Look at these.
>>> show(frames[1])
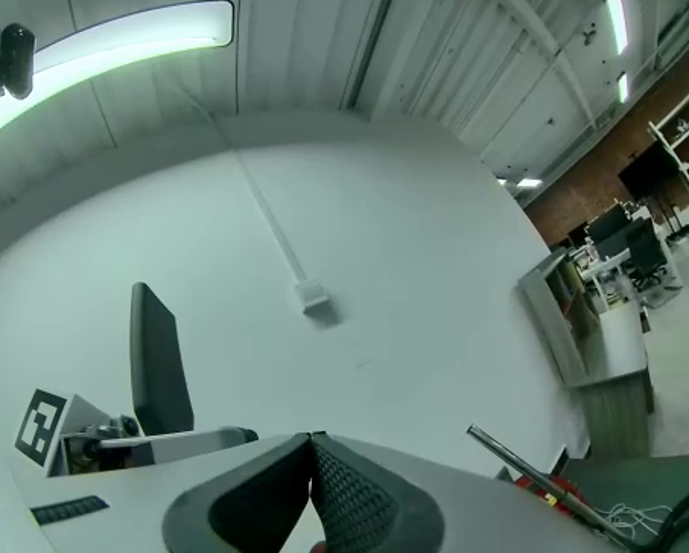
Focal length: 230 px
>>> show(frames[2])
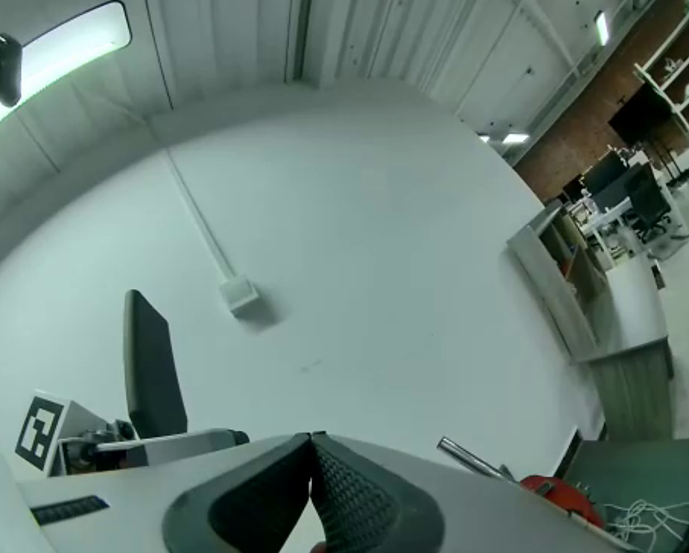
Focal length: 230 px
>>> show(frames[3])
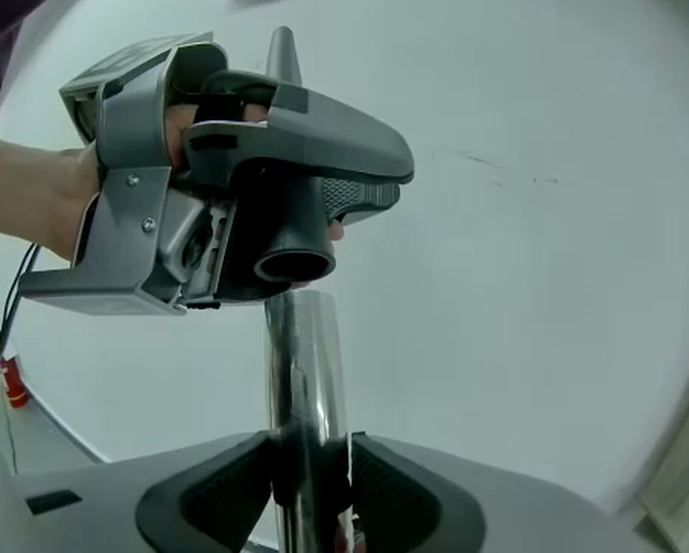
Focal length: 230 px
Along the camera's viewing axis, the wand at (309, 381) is 7.3 centimetres out.
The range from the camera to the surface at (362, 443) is 6.6 centimetres.
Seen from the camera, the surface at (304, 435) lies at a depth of 6.6 centimetres.
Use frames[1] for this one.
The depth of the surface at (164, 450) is 8.6 centimetres.
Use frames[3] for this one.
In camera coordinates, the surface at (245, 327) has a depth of 23.4 centimetres.
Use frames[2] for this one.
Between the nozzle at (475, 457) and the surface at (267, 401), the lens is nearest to the nozzle at (475, 457).
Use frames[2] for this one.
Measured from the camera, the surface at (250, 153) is 88.9 centimetres away.
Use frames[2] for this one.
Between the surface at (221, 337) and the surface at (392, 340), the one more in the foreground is the surface at (221, 337).
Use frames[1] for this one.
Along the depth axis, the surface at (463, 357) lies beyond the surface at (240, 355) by 21.7 centimetres.
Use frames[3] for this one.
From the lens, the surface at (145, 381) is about 25.3 centimetres away.
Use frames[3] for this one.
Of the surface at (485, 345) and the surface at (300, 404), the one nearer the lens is the surface at (300, 404).
